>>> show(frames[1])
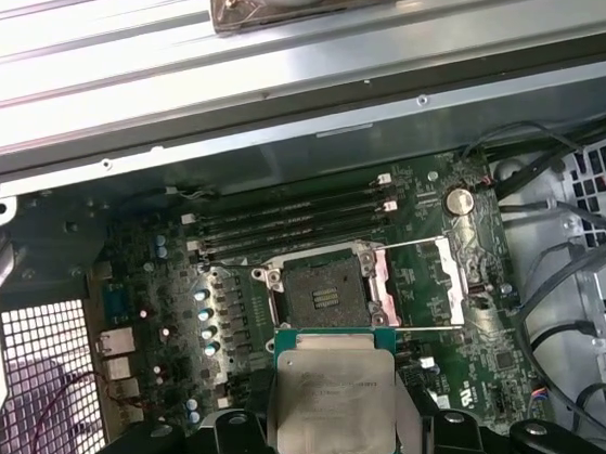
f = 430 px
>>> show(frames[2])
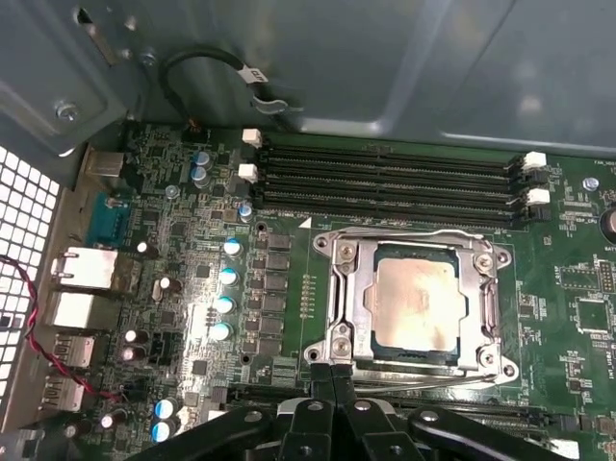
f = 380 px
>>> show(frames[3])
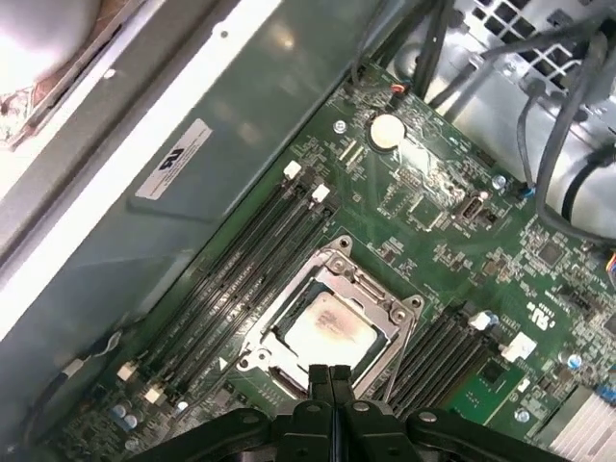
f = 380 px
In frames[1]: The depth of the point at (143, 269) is 331 mm.
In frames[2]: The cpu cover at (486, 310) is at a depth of 184 mm.
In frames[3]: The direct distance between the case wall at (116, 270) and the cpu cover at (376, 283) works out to 138 mm.
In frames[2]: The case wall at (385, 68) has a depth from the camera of 166 mm.
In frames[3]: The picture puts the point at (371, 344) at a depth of 224 mm.
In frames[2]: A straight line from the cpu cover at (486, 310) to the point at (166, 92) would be 183 mm long.
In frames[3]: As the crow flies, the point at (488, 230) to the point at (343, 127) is 107 mm.
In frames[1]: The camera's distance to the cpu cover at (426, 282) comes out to 323 mm.
